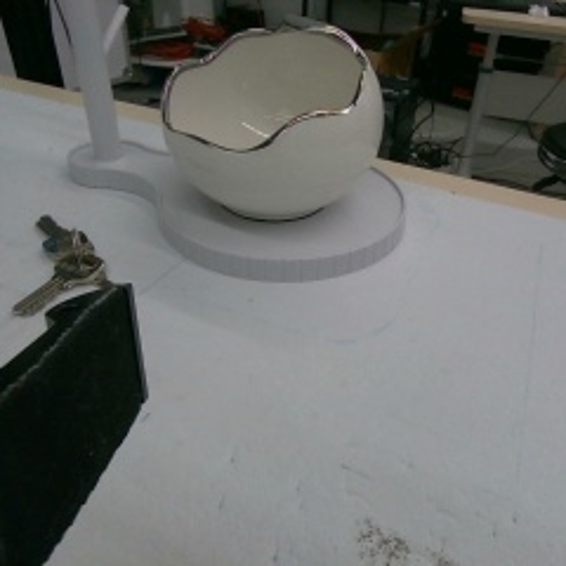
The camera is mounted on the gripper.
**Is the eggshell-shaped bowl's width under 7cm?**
no

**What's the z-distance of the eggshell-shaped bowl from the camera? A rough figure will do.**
36cm

